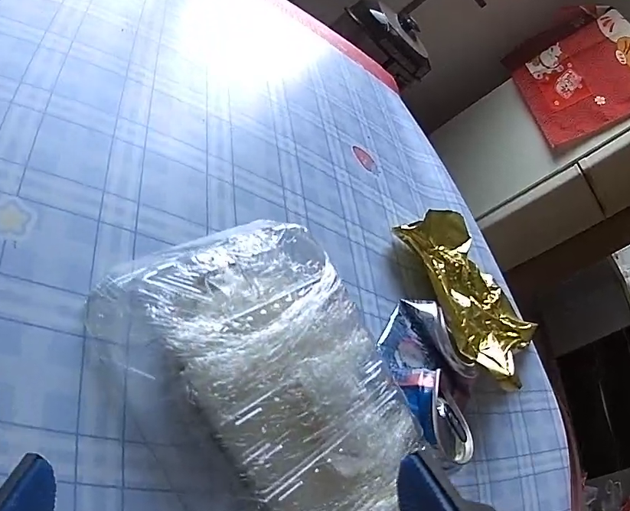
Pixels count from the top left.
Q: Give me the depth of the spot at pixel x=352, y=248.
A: 29.0 centimeters
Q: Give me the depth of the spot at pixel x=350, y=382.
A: 17.3 centimeters
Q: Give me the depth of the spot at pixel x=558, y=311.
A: 311.9 centimeters
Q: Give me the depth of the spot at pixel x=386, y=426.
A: 17.6 centimeters
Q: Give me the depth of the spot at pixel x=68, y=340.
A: 13.8 centimeters
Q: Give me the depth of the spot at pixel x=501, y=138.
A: 158.4 centimeters
